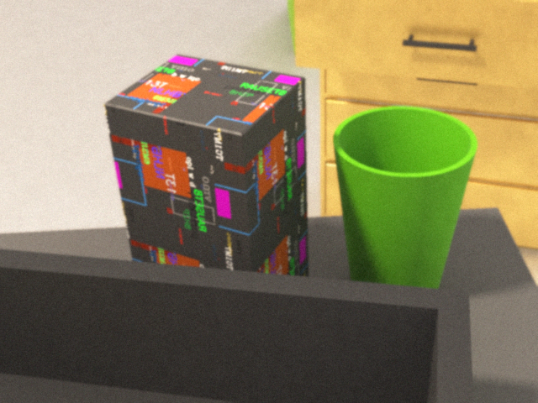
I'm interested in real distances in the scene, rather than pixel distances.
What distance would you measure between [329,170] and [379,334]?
1.484 m

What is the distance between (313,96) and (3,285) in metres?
2.163

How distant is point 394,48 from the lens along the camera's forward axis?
1325mm

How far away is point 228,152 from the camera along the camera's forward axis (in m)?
0.319

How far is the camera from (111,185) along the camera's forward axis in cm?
206.0

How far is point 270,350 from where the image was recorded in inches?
13.13

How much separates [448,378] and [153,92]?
0.597ft

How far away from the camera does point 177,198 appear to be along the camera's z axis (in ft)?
1.147

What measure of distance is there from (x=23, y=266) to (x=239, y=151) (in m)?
0.112

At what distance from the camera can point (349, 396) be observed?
0.341m

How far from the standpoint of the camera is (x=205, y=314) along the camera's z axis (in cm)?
32.8

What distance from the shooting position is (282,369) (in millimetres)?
339

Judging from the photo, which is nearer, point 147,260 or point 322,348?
point 322,348

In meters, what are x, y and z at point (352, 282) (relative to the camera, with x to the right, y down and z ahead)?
(0.036, 0.035, 0.317)

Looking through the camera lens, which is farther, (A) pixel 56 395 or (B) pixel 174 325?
(A) pixel 56 395

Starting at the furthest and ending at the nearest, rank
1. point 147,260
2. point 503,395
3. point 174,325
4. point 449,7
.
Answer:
1. point 449,7
2. point 147,260
3. point 503,395
4. point 174,325

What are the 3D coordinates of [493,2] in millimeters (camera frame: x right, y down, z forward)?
(369, -328, 1229)

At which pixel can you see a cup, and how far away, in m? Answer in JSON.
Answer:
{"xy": [398, 206], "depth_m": 0.363}
